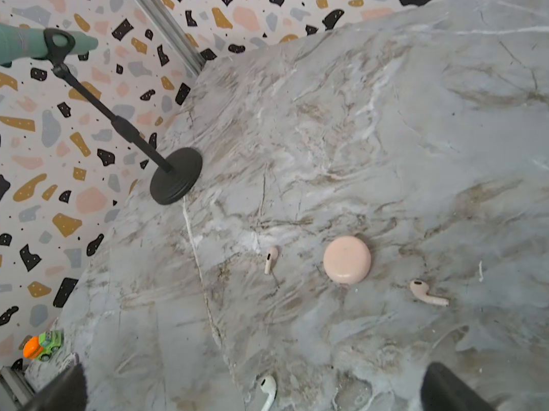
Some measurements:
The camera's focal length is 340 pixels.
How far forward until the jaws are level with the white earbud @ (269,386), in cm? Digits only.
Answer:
16
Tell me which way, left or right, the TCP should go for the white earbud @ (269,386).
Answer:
right
